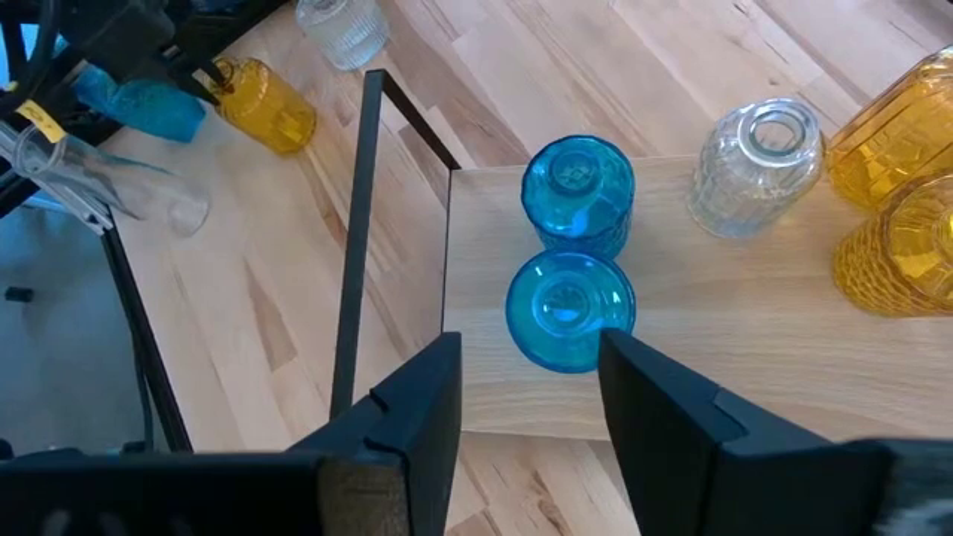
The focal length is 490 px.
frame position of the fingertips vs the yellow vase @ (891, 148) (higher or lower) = lower
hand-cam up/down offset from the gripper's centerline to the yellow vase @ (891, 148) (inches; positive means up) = +1
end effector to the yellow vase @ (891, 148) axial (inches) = 7
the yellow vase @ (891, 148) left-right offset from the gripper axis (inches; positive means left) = -8
